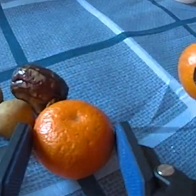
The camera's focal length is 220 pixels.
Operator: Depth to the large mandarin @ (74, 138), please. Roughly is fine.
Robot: 4 inches.
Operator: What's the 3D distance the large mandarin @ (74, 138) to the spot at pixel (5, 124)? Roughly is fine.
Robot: 2 inches.
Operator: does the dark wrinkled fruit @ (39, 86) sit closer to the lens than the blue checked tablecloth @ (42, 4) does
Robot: Yes.
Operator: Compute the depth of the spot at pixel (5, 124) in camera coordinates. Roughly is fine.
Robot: 5 inches.
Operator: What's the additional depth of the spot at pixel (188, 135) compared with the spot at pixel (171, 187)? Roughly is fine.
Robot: 3 inches.
